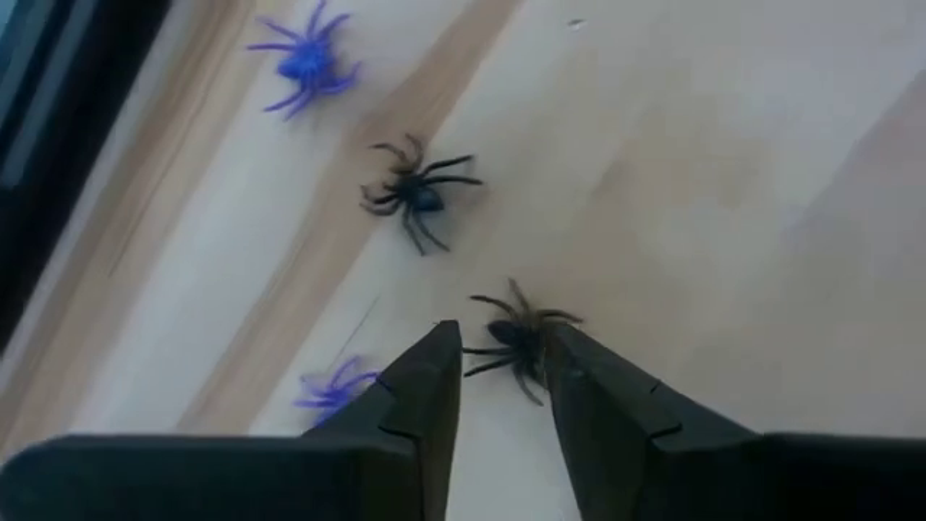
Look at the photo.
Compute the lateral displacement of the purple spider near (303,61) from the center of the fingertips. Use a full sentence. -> The side-to-side move that centers the gripper on the purple spider near (303,61) is 5.7 cm left.
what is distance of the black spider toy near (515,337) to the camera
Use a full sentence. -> The distance from the camera to the black spider toy near (515,337) is 12.7 cm.
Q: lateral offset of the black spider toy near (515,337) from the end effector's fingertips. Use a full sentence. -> To line the gripper up with the black spider toy near (515,337), it needs to move 0.3 cm right.
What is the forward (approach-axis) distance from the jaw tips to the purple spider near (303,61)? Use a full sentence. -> The along-axis distance from the fingertips to the purple spider near (303,61) works out to 5.0 cm.
